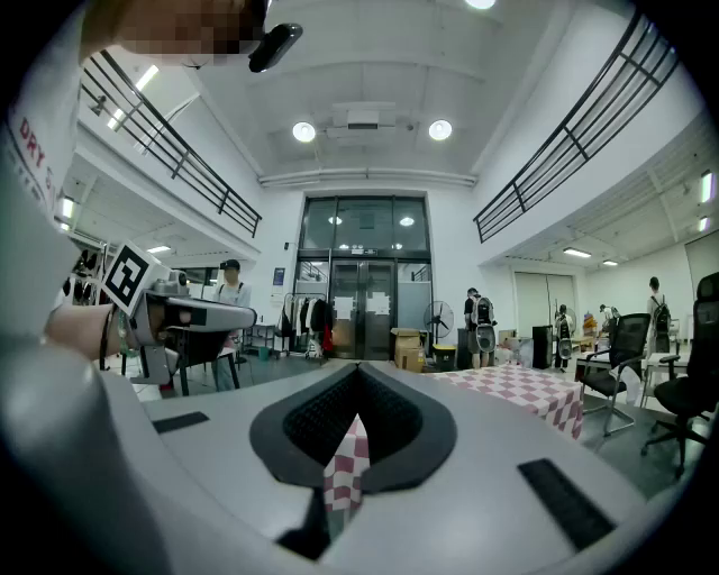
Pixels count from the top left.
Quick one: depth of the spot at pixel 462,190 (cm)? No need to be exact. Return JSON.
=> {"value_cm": 412}
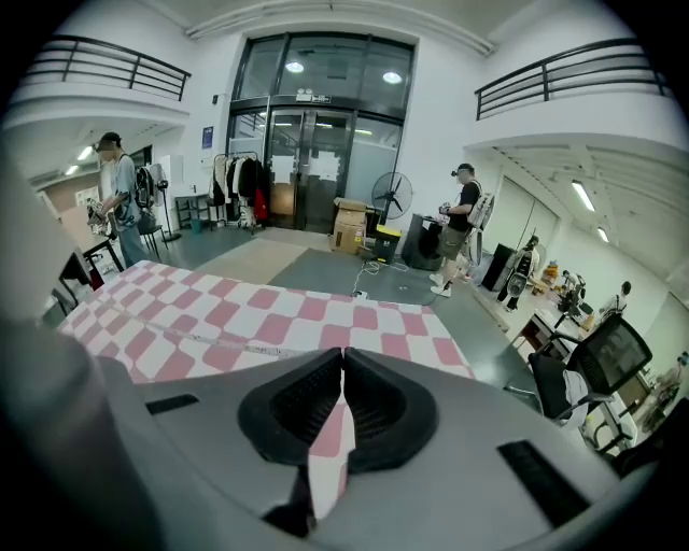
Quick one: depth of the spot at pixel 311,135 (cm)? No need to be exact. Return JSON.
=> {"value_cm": 247}
